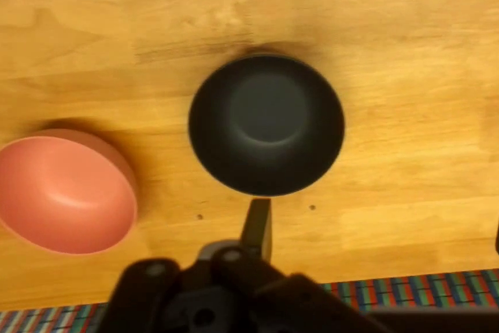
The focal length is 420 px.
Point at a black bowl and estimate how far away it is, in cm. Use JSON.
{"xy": [266, 123], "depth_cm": 53.2}
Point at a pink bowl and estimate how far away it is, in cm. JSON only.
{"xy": [61, 183], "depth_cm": 55.9}
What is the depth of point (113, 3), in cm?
45.3
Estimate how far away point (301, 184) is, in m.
0.504
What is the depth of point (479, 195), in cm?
59.9
